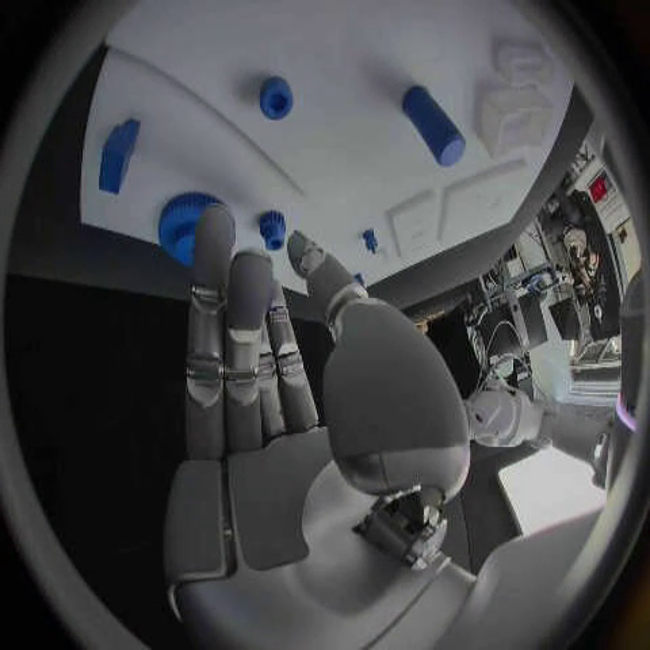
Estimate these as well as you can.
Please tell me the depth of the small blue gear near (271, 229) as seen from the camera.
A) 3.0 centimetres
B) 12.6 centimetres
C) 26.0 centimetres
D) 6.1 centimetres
B) 12.6 centimetres
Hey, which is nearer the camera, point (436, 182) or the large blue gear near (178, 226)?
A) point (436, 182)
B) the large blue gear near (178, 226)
B) the large blue gear near (178, 226)
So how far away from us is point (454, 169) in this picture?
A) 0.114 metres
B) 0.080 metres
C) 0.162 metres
A) 0.114 metres
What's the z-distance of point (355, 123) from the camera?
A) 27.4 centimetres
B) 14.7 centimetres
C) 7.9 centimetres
C) 7.9 centimetres
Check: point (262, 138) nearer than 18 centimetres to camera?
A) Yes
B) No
A) Yes
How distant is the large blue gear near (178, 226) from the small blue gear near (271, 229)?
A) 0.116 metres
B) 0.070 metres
B) 0.070 metres
